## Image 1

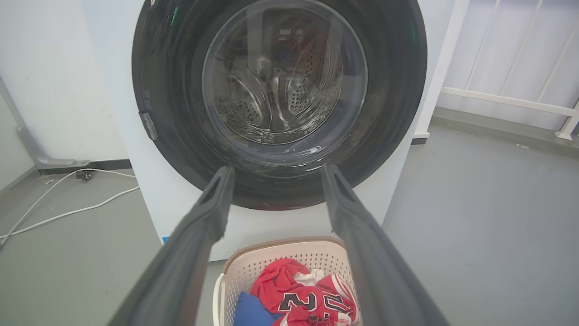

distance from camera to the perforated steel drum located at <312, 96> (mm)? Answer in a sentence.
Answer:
I'd estimate 477mm.
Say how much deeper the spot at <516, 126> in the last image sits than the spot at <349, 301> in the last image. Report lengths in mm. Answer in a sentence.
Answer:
That's about 950mm.
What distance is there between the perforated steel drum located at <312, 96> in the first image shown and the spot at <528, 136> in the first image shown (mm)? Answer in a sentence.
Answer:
It's about 1723mm.
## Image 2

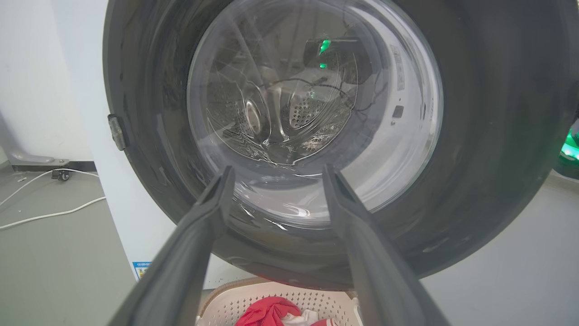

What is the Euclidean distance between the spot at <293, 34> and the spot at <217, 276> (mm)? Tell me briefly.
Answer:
About 525mm.
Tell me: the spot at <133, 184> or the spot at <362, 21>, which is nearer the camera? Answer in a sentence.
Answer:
The spot at <362, 21> is closest.
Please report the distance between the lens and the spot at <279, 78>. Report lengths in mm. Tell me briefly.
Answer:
369mm.
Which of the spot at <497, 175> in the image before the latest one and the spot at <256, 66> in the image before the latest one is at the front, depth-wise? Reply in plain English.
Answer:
The spot at <256, 66> in the image before the latest one, by the look of it.
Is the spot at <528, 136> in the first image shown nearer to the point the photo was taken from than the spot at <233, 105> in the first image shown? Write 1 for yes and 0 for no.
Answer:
0
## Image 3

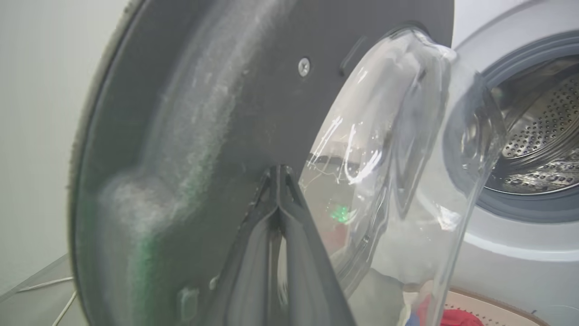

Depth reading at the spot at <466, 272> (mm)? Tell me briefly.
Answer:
Roughly 497mm.
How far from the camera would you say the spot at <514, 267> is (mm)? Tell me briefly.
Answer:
443mm.
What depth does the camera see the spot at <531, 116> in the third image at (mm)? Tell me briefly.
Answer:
Looks like 365mm.
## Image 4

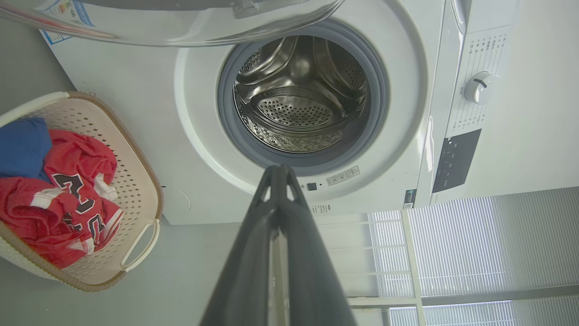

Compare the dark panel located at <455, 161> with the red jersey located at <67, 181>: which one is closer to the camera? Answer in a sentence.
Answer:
The nearer one is the red jersey.
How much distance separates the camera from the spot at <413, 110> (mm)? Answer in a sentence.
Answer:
Its depth is about 435mm.
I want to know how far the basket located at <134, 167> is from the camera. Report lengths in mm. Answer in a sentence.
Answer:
It's 478mm away.
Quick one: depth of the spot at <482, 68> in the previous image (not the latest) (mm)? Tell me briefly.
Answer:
357mm.
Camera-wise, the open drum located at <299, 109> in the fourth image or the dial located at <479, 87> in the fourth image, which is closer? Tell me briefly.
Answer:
The dial, it seems.
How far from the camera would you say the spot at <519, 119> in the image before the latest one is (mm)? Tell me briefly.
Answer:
Estimated at 374mm.
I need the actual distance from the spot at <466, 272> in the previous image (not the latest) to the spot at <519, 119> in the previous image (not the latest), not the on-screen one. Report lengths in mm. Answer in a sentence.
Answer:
I'd say 358mm.
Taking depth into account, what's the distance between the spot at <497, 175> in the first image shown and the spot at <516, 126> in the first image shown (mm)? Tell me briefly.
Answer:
Around 727mm, point to point.
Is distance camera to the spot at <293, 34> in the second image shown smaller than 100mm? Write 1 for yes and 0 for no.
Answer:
0
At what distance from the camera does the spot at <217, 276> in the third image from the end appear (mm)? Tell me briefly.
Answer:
Maybe 508mm.
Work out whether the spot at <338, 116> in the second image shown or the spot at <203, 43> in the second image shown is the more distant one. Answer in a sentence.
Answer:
I'd go with the spot at <338, 116> in the second image shown.
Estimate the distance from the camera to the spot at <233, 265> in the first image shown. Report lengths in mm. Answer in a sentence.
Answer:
I'd estimate 485mm.
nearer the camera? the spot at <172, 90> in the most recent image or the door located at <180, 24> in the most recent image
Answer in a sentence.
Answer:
The door located at <180, 24> in the most recent image sits closer.
